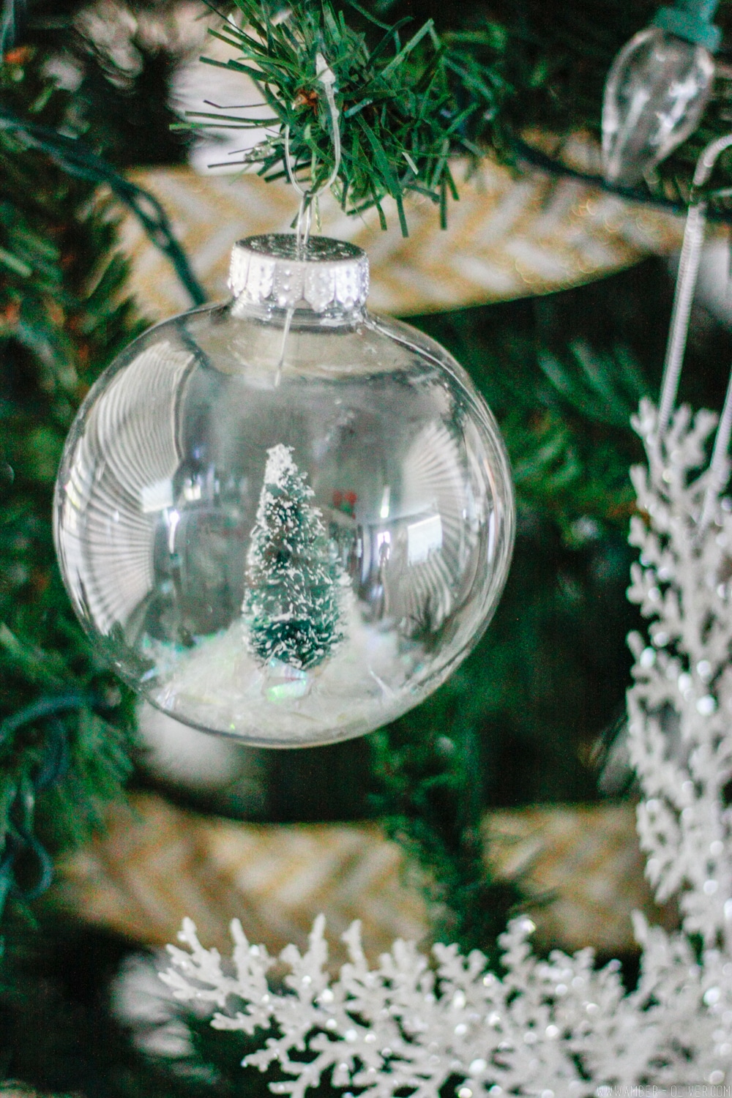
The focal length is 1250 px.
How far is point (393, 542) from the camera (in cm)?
21.7
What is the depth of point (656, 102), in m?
0.255
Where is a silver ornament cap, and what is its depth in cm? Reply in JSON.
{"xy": [299, 272], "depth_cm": 20.9}
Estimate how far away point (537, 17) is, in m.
0.291
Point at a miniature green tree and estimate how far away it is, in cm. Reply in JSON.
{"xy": [290, 571], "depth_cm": 21.8}
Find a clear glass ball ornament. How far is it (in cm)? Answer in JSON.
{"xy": [283, 509], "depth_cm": 21.3}
